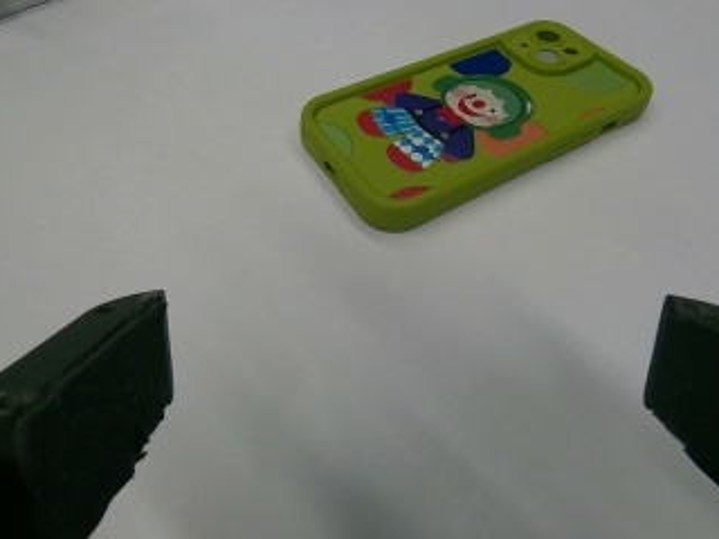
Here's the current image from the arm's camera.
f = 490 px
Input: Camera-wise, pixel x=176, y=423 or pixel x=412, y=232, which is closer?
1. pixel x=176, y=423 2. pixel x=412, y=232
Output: 1.
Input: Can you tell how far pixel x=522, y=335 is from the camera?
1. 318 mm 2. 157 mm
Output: 2.
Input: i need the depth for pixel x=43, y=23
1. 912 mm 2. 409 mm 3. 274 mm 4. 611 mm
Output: 3.
